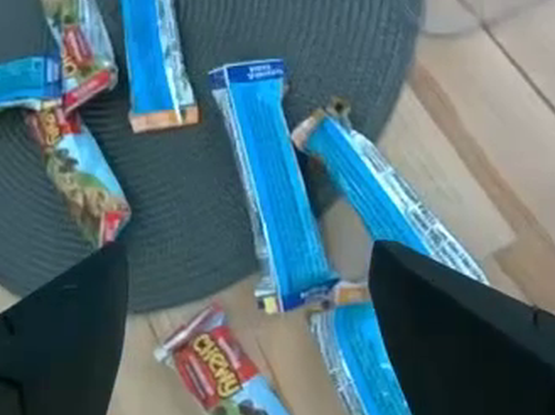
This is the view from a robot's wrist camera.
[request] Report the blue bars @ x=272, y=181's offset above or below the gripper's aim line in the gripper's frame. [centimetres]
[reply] down by 4.2 centimetres
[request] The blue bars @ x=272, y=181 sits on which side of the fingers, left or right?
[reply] right
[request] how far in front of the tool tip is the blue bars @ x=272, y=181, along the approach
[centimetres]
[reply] 16.4 centimetres
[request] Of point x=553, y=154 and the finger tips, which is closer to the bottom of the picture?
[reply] the finger tips
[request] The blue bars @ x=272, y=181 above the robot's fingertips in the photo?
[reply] yes
